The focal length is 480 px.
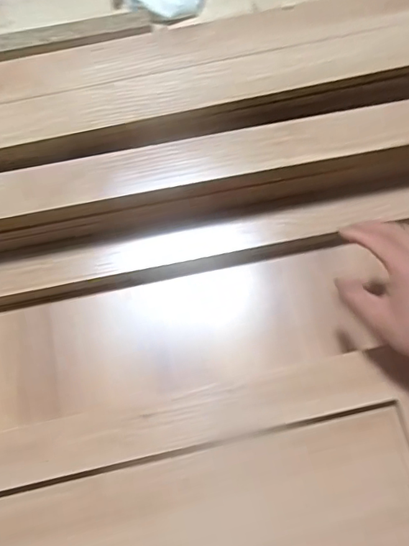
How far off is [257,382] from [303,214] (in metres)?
0.247

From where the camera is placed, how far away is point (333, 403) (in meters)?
0.490

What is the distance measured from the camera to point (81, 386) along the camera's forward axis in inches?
21.41

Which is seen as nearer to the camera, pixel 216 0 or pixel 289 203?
pixel 289 203

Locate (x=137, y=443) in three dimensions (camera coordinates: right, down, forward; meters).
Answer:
(-0.064, 0.165, 0.467)

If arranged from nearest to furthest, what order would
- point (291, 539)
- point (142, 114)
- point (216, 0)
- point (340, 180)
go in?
point (291, 539), point (142, 114), point (340, 180), point (216, 0)

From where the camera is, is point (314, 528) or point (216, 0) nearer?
point (314, 528)

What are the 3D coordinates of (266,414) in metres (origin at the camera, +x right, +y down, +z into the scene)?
(0.063, 0.143, 0.486)

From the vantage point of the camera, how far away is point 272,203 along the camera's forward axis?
2.067 feet

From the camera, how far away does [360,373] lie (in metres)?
0.492

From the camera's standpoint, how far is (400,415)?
0.476 meters

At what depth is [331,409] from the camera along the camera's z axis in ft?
1.605

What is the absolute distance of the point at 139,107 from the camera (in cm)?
50.3

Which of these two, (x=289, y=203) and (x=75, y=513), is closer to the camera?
(x=75, y=513)

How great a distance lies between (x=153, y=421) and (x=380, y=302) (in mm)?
243

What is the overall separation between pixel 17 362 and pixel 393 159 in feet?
1.653

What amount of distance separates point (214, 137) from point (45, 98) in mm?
180

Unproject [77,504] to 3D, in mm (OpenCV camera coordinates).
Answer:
(-122, 222, 462)

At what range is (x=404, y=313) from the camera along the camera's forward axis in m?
0.416

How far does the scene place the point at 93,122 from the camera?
49.5cm

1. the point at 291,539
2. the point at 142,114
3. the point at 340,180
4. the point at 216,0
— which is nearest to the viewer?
the point at 291,539

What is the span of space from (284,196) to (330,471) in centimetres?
33.1

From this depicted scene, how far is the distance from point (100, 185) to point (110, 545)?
1.168 feet
